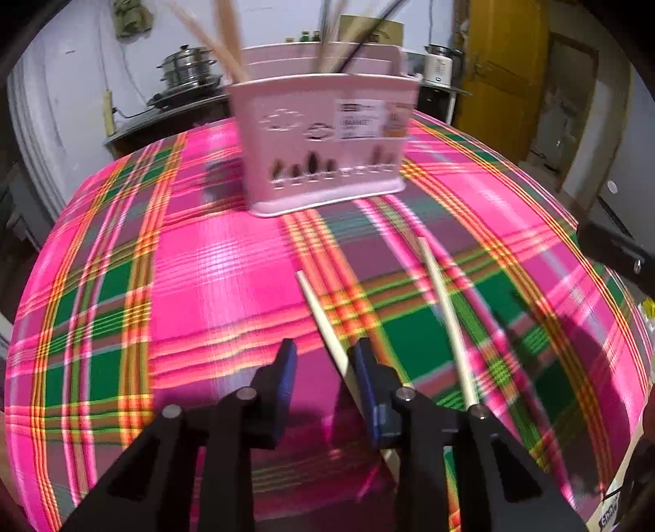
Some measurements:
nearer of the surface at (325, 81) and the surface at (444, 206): The surface at (325, 81).
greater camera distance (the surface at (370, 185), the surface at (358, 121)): The surface at (370, 185).
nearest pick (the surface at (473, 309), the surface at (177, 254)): The surface at (473, 309).
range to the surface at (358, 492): 8 centimeters.
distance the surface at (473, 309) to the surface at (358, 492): 13 centimeters.
